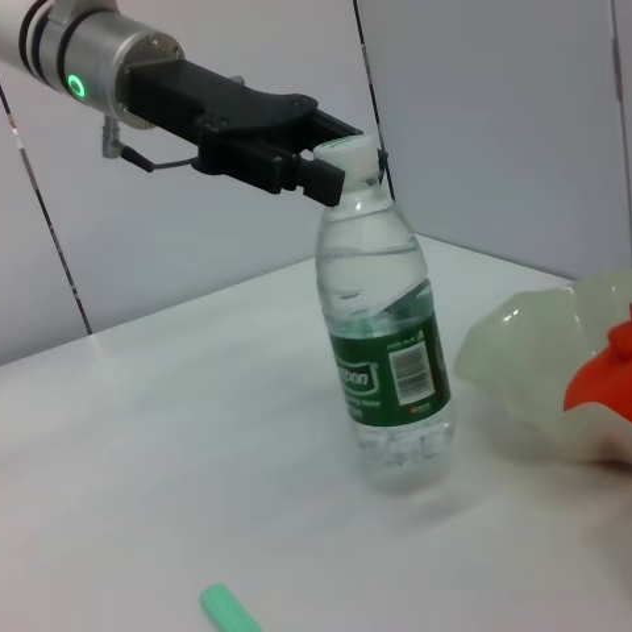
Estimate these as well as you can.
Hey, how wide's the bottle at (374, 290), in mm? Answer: 59 mm
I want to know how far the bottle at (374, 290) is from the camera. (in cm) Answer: 42.6 cm
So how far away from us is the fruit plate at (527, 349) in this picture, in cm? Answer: 56.4 cm
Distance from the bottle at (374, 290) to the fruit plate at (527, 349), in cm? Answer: 18.3 cm
